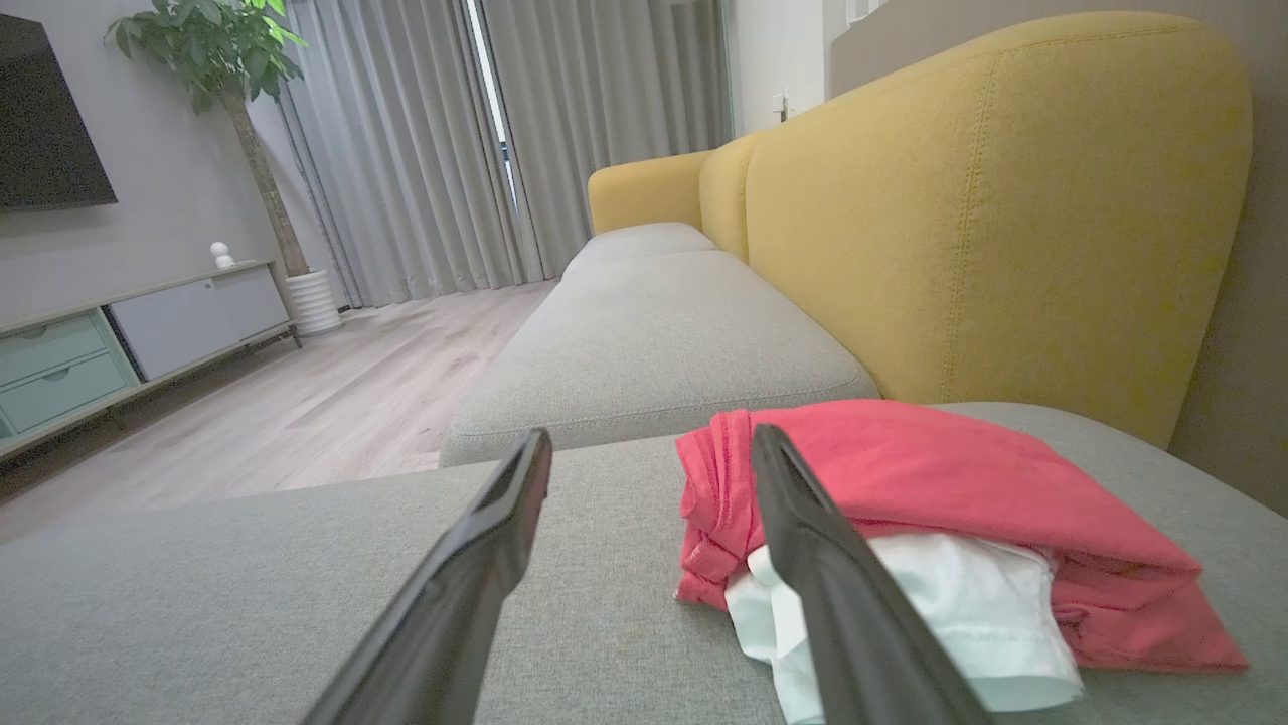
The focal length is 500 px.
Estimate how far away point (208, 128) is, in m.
2.640
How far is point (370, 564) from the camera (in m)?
0.311
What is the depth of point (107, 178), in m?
2.011
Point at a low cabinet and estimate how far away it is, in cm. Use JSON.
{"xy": [142, 332], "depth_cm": 186.8}
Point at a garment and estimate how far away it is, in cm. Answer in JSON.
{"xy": [956, 525], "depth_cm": 19.7}
